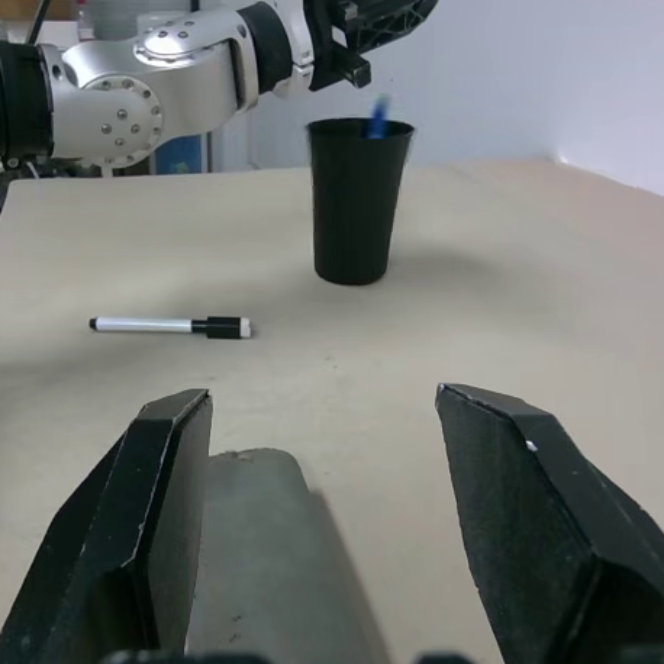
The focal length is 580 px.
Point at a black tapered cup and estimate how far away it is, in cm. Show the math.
Pixel: (358, 199)
Opposite edges: (312, 201), (397, 197)
Span in pixels = sqrt((397 - 312)^2 + (201 - 197)^2) = 85 px
Actual span ≈ 6.3 cm
Depth = focal length * actual span / span in pixels = 580 * 6.3 / 85 = 43.0 cm
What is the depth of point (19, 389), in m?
0.331
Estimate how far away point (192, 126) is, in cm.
33.8
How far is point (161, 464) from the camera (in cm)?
7.1
